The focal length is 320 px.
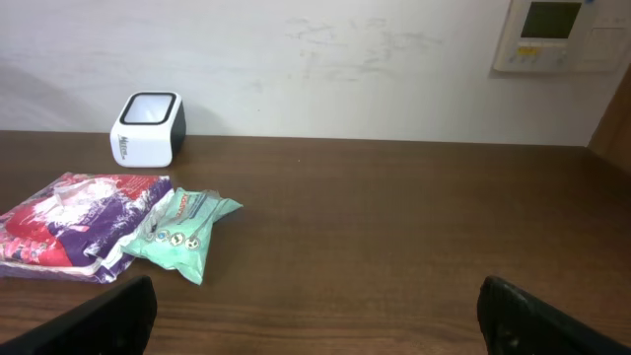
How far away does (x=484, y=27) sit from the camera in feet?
1.736

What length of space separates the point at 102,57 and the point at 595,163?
0.903 metres

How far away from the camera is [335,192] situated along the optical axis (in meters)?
0.458

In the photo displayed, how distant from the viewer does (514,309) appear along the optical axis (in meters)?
0.078

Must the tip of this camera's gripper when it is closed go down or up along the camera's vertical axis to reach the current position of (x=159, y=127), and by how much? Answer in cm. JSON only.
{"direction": "up", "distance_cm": 10.9}

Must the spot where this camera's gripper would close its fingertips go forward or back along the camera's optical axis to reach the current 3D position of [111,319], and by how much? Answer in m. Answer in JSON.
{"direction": "back", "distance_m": 0.019}

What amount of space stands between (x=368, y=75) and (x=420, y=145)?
170mm

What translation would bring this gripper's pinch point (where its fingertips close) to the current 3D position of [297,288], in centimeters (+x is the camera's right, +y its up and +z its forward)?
(-1.5, -7.3, 21.2)

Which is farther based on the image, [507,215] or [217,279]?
[507,215]

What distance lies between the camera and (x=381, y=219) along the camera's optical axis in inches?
16.03

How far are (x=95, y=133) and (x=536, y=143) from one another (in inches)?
34.43

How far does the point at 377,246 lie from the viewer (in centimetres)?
36.4

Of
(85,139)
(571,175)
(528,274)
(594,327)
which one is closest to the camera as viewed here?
(594,327)

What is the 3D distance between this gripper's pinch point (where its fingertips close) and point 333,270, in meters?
0.242

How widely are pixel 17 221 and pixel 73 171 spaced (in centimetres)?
22.1

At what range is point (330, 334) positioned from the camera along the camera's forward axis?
0.266 m

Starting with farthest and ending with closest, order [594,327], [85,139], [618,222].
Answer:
[85,139] > [618,222] > [594,327]

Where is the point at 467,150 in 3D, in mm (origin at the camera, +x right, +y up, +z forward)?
(294, 49, 604)

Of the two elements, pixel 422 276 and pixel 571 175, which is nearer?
pixel 422 276

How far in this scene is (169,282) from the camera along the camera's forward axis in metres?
0.307

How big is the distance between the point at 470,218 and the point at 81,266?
43.3 centimetres

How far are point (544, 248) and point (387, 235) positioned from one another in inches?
7.17

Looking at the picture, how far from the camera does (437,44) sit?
544 millimetres

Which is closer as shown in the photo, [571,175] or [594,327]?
[594,327]

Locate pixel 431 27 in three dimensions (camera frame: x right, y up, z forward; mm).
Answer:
(197, 248, 529)

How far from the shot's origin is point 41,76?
57.2 centimetres

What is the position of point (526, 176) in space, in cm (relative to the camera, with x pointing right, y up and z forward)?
(35.4, 0.1, 52.5)
